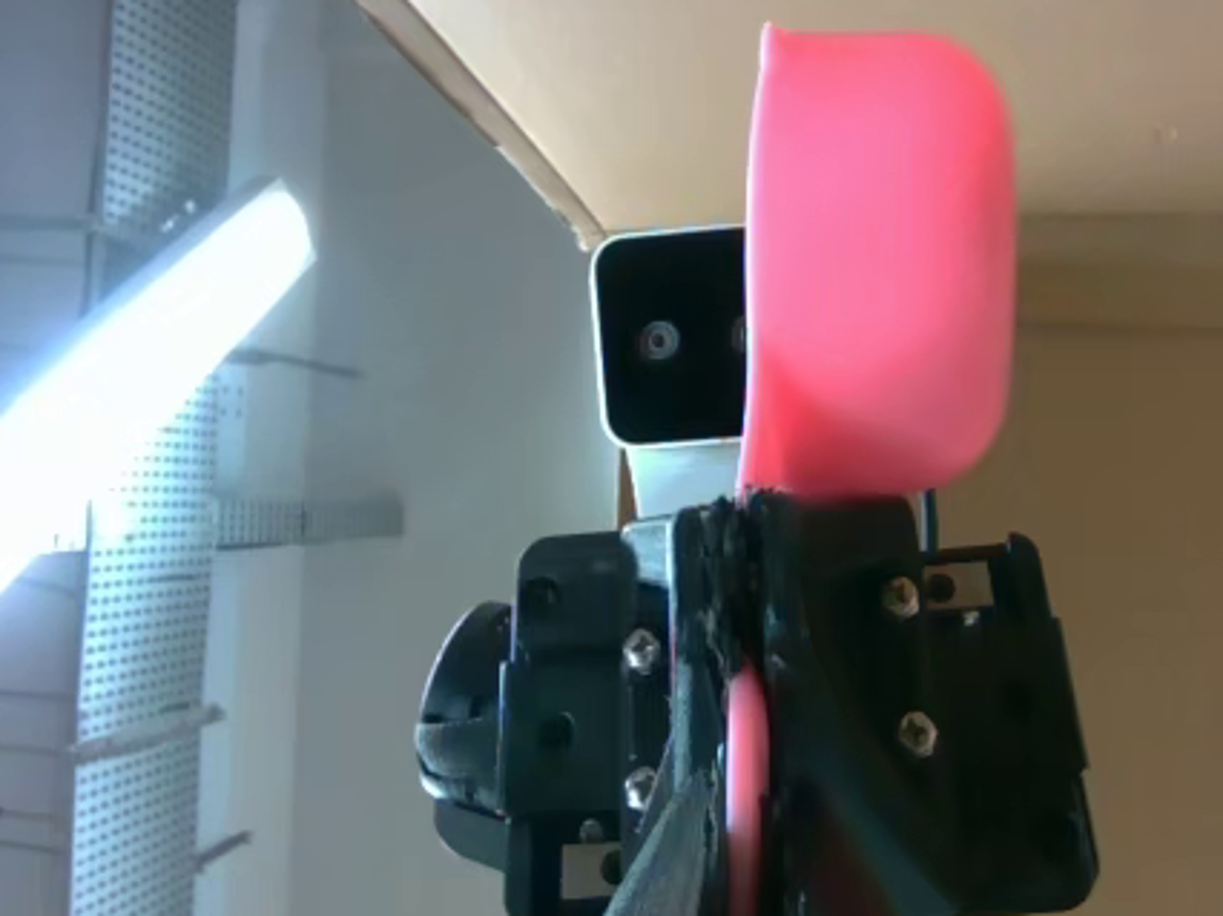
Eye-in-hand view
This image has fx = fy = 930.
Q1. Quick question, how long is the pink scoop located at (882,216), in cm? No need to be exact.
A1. Around 6 centimeters long.

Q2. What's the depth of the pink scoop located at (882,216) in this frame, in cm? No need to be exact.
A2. I'd estimate 12 centimeters.

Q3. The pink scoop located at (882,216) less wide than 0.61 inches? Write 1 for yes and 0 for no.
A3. 0

